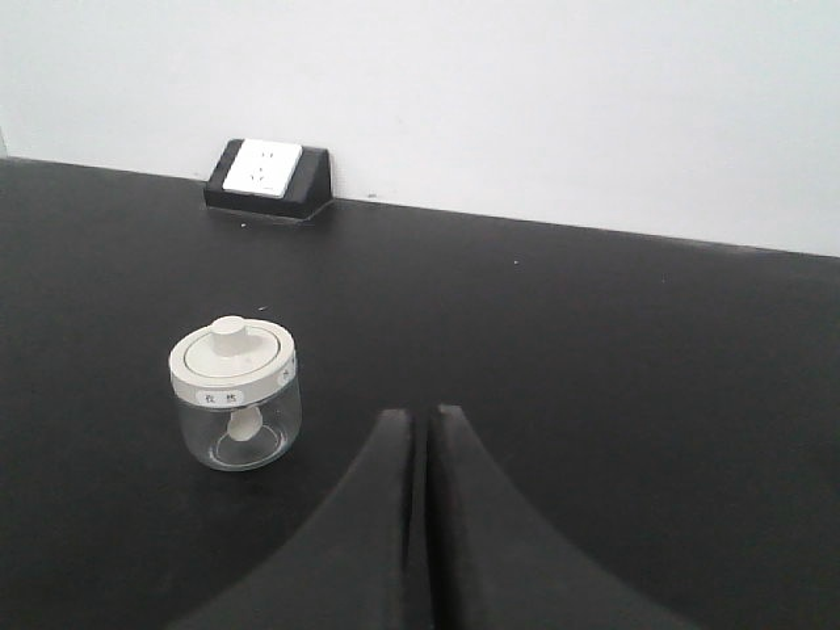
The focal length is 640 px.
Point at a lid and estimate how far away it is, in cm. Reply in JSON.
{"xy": [234, 361], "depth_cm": 41.4}
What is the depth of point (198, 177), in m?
0.96
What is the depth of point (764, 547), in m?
0.40
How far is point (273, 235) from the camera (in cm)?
78.8
